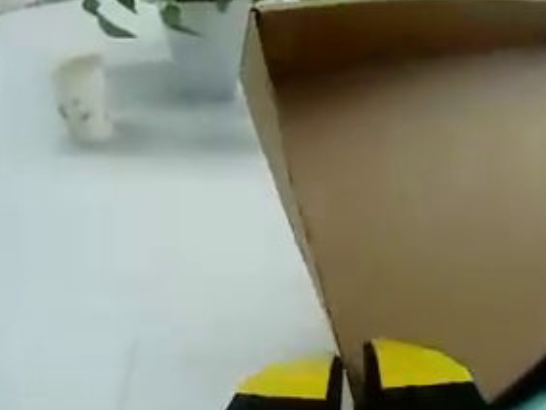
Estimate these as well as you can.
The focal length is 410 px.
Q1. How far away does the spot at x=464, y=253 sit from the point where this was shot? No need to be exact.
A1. About 15 cm from the camera.

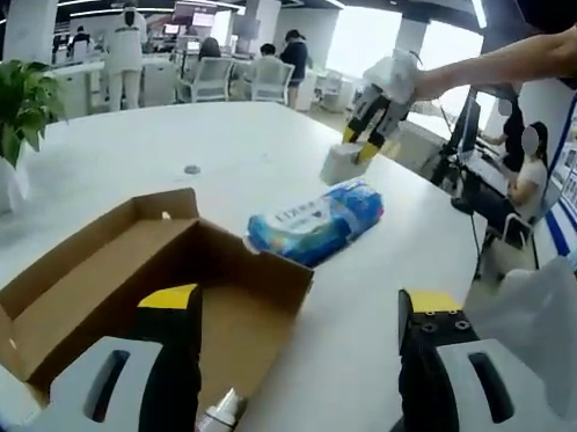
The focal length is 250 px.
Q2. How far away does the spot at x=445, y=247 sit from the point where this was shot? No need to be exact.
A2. About 48 cm from the camera.

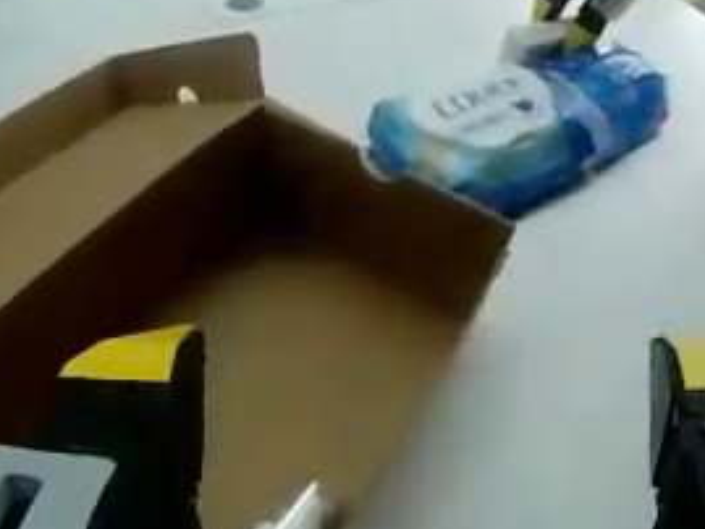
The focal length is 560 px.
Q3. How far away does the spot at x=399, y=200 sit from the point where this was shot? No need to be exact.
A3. About 29 cm from the camera.

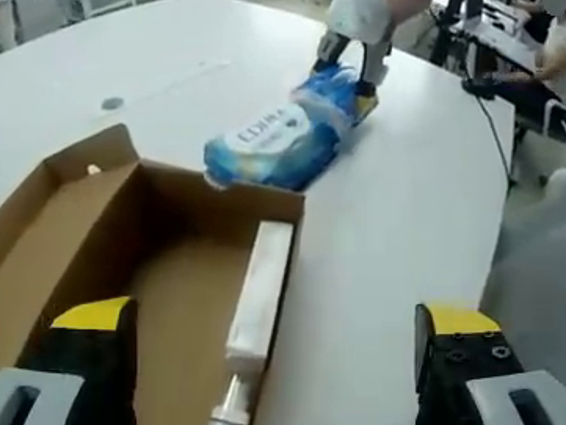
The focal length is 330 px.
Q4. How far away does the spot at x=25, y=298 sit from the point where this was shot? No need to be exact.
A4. About 19 cm from the camera.

